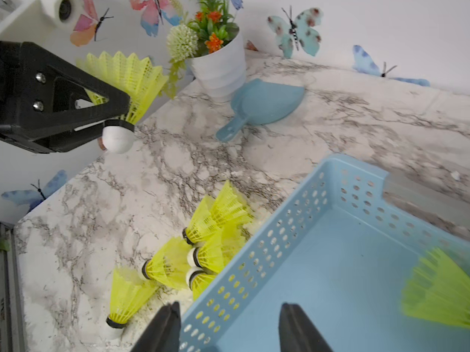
Aligning the claw with the shuttlecock near (x=129, y=74) in the gripper frame takes 79 millimetres left and 66 millimetres up.
Along the tool axis, the shuttlecock near (x=129, y=74) sits beyond the tool tip by 160 millimetres.
The gripper's remaining advance to be level with the box near (x=289, y=208) is 177 millimetres.
